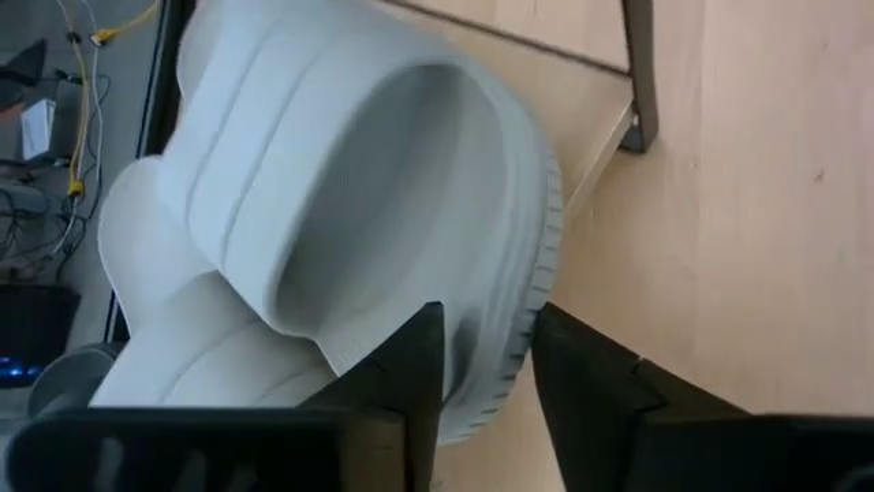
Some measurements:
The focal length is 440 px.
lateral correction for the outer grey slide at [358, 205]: 0.04 m left
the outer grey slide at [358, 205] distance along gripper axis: 0.04 m
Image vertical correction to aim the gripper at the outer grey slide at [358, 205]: up
